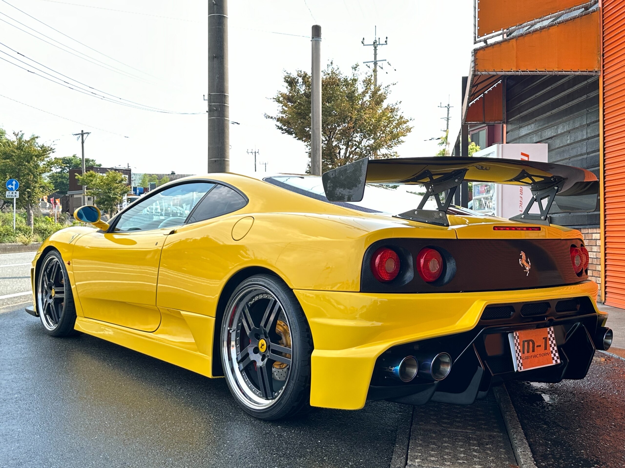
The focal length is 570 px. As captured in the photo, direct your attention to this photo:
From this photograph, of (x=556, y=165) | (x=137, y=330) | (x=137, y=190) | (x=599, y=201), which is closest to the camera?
(x=556, y=165)

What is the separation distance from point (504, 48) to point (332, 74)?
16816 mm

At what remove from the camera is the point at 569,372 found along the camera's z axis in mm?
2771

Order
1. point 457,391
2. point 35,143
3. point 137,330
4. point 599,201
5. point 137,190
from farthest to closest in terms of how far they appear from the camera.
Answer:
1. point 35,143
2. point 137,190
3. point 599,201
4. point 137,330
5. point 457,391

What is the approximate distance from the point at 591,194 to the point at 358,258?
1.81 metres

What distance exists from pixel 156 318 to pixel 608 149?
19.5 ft

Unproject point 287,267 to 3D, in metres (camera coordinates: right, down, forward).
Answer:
(-0.11, 0.15, 2.59)

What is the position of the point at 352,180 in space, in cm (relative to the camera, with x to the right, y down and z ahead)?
(18, -23, 248)

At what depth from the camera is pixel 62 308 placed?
4508 millimetres

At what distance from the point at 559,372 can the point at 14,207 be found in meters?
23.5

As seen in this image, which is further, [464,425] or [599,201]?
[599,201]

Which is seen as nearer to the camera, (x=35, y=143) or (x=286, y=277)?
(x=286, y=277)

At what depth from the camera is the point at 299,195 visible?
2980 mm

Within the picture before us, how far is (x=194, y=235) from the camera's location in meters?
3.18

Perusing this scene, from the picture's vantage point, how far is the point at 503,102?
1098 centimetres

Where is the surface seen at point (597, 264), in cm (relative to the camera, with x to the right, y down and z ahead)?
(369, 39, 733)

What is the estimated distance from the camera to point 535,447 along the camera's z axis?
2.43 metres

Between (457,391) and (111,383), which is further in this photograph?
(111,383)

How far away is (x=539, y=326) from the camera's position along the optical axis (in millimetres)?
2557

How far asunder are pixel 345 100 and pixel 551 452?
21.6m

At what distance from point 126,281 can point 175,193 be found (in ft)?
2.15

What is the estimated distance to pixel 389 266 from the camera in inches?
93.4

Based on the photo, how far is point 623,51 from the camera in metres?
6.50
